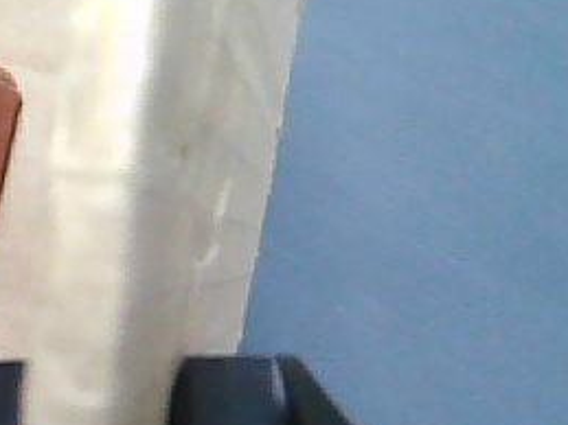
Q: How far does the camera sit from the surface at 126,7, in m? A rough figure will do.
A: 0.09 m
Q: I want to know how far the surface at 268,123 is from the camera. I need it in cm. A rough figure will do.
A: 18 cm
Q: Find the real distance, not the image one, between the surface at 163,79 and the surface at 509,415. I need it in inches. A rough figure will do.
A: 20 in
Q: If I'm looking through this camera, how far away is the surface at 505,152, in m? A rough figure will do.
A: 0.63 m
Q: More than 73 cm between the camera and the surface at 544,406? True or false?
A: False
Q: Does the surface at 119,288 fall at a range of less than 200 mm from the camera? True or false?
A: True
